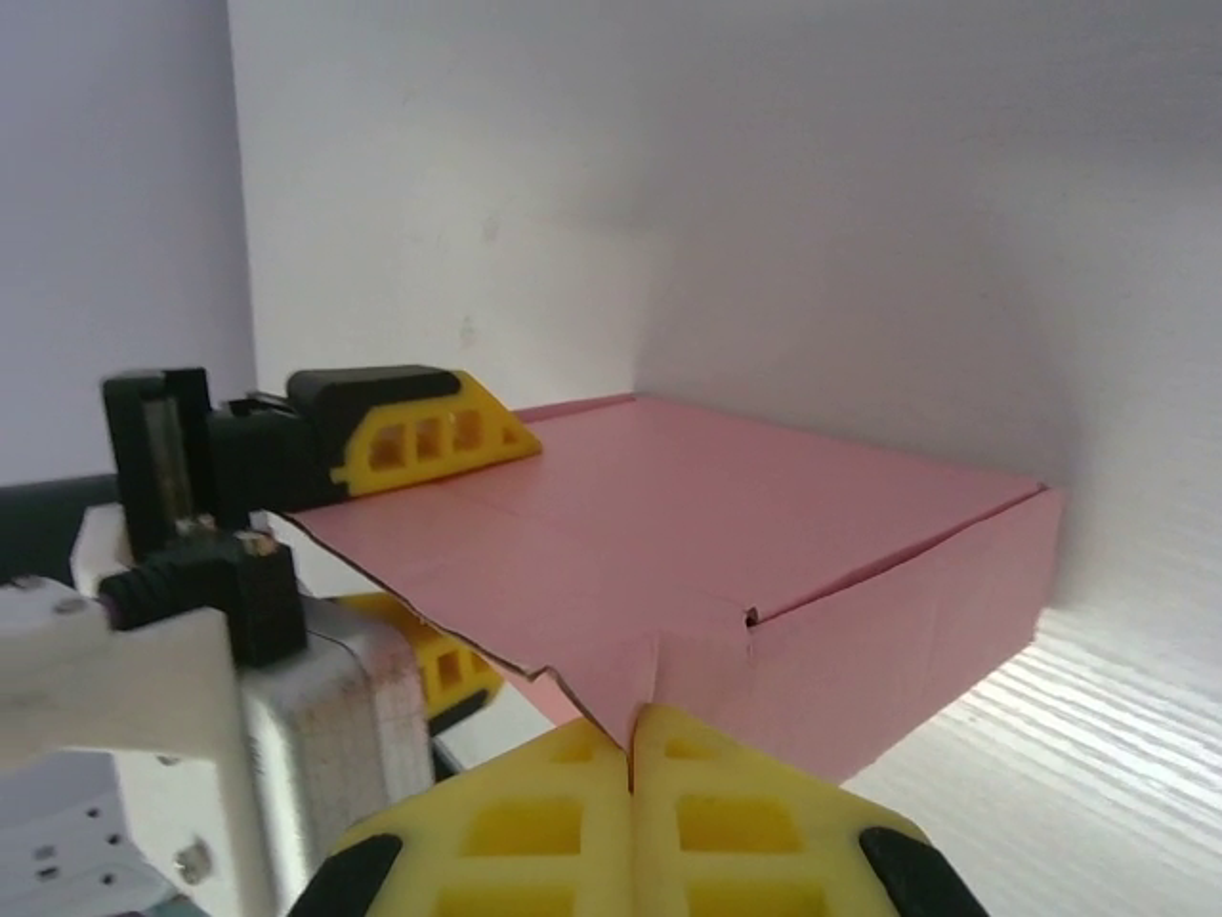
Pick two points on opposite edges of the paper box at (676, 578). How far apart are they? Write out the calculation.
True size ~ 15.1 cm
Edges: (337, 506), (1014, 651)
Size in pixels = sqrt((1014 - 337)**2 + (651 - 506)**2) = 692 px
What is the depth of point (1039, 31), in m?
0.16
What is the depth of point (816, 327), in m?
0.21
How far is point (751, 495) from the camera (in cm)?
16.1
